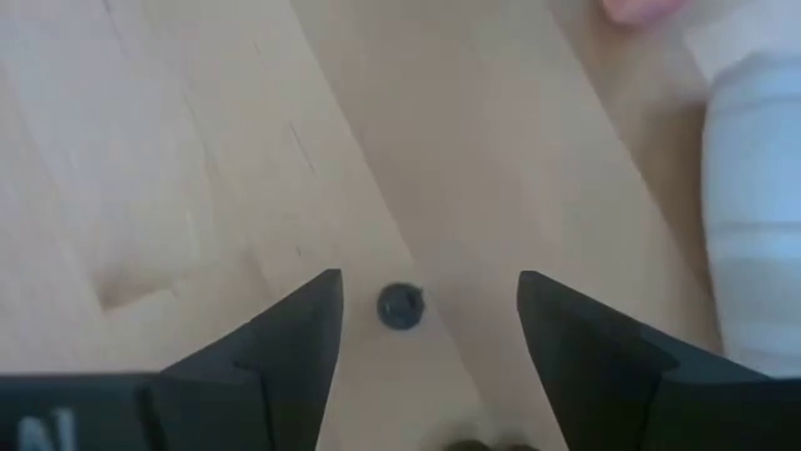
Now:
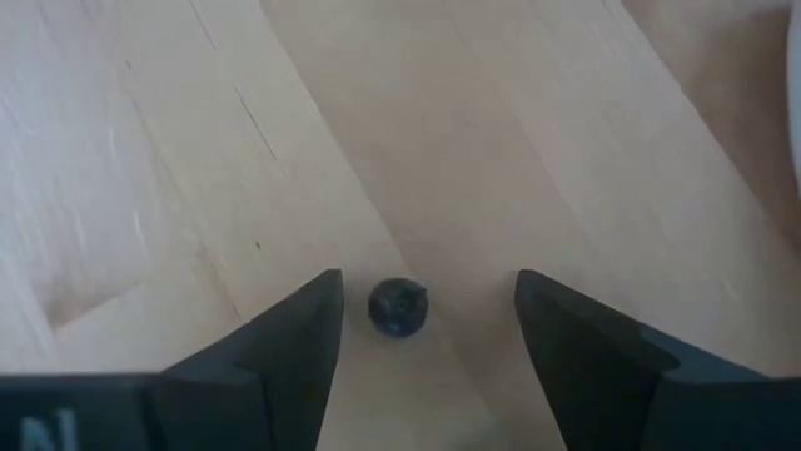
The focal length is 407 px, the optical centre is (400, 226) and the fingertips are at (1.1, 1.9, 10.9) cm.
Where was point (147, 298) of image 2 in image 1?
[195, 289]
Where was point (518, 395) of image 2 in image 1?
[504, 380]
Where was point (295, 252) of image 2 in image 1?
[327, 257]
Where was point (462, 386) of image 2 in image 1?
[457, 371]
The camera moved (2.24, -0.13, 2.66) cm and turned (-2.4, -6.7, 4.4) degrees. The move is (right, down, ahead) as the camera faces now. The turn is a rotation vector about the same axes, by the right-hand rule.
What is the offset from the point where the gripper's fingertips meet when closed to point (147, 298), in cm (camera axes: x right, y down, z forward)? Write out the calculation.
In image 1: (195, 289)
Lens distortion: small
Without the rotation = (195, 289) rotated by (2.4, 6.7, -4.4) degrees = (257, 282)
Shift in x = 257 - 147 = 110 px
Pixels from centre = 257 - 400 = -143 px
Depth = (focal length * move right - pixels from centre * move ahead) / shift = (407 * 2.24 - (-143) * 2.66) / 110 = (911.68 - (-380.38)) / 110 = 1292.06 / 110 = 11.7 cm
Right of the camera = (x - centre x) * depth / focal length = (147 - 400) * 11.7 / 407 = -7.3 cm
Down from the camera = (y - centre y) * depth / focal length = (298 - 226) * 11.7 / 407 = 2.1 cm
From the fingertips = (right, down, depth) - fingertips = (-7.3, 2.1, 11.7) - (1.1, 1.9, 10.9) = (-8.4, 0.2, 0.8) cm
Would closing now pinch that exact spot? no
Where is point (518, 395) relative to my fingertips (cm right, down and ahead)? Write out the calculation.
In image 1: (504, 380)
Lens distortion: small
Without the rotation = (504, 380) rotated by (2.4, 6.7, -4.4) degrees = (566, 356)
Shift in x = 566 - 518 = 48 px
Pixels from centre = 566 - 400 = 166 px
Depth = (focal length * move right - pixels from centre * move ahead) / shift = (407 * 2.24 - 166 * 2.66) / 48 = (911.68 - 441.56) / 48 = 470.12 / 48 = 9.8 cm
Right of the camera = (x - centre x) * depth / focal length = (518 - 400) * 9.8 / 407 = 2.8 cm
Down from the camera = (y - centre y) * depth / focal length = (395 - 226) * 9.8 / 407 = 4.1 cm
From the fingertips = (right, down, depth) - fingertips = (2.8, 4.1, 9.8) - (1.1, 1.9, 10.9) = (1.7, 2.2, -1.1) cm
Would closing now pinch that exact spot? maybe
